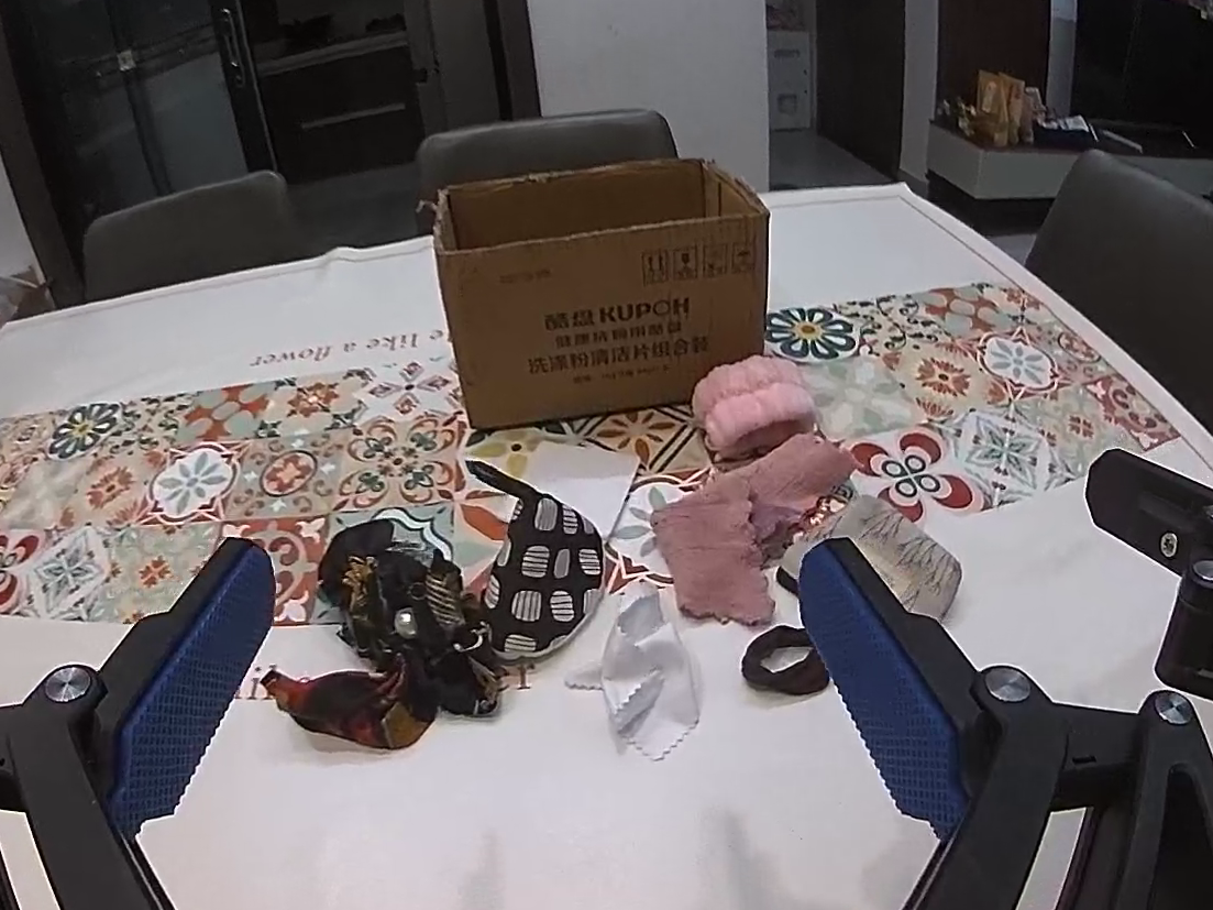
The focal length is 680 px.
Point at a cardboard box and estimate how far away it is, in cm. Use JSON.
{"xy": [595, 289], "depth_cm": 45.6}
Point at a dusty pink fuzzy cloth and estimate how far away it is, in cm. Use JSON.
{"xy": [717, 538], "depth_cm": 37.7}
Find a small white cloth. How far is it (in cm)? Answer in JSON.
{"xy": [643, 672], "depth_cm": 30.6}
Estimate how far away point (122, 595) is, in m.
0.403
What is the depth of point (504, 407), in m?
0.506
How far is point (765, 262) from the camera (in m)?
0.454
